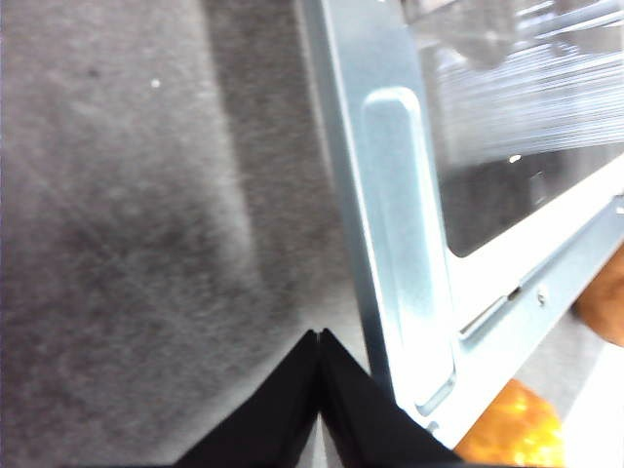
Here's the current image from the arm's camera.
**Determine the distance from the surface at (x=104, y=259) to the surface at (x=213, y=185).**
0.032 metres

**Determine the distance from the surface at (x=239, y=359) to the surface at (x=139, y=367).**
0.027 metres

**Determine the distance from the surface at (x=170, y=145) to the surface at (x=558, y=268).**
0.134 metres

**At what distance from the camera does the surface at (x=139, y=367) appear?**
0.102 metres

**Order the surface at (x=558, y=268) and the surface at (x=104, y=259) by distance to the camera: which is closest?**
the surface at (x=104, y=259)

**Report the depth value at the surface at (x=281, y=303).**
0.131 metres

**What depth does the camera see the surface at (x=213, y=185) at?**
0.115 metres

